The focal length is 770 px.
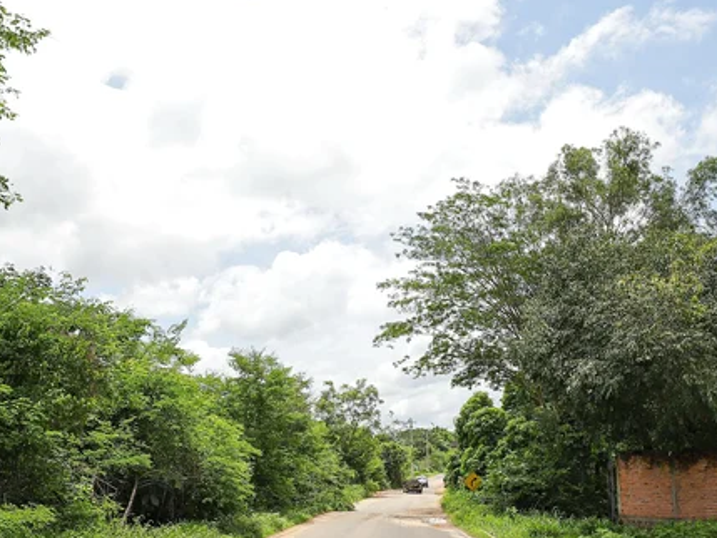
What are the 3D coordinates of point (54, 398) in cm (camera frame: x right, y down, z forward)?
(-522, 225, 1302)

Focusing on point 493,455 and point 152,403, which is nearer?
point 152,403

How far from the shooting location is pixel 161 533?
17.7 metres

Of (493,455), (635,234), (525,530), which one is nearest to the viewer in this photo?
(525,530)

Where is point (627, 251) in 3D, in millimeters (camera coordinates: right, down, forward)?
(7317, -418, 21072)

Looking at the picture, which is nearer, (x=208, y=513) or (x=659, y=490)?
(x=659, y=490)

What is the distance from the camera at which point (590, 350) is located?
1963 centimetres

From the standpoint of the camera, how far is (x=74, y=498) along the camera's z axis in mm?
13916

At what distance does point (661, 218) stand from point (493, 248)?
19.5 ft

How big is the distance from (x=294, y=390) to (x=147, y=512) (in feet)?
36.7

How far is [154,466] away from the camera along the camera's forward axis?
2161cm

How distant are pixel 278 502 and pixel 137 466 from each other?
51.0ft

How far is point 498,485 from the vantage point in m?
28.9

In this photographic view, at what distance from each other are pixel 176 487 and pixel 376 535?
630cm

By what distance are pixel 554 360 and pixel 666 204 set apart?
10072mm

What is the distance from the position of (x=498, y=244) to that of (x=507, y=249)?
15.6 inches

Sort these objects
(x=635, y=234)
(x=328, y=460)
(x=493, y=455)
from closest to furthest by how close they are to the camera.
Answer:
1. (x=635, y=234)
2. (x=493, y=455)
3. (x=328, y=460)

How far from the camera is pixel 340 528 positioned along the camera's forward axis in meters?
27.3

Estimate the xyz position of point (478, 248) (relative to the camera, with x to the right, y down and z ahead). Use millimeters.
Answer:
(4427, -689, 28483)

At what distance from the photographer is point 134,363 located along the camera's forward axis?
700 inches

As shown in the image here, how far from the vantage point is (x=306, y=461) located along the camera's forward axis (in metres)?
36.0

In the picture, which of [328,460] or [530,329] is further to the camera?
[328,460]

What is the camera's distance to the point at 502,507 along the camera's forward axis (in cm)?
2784
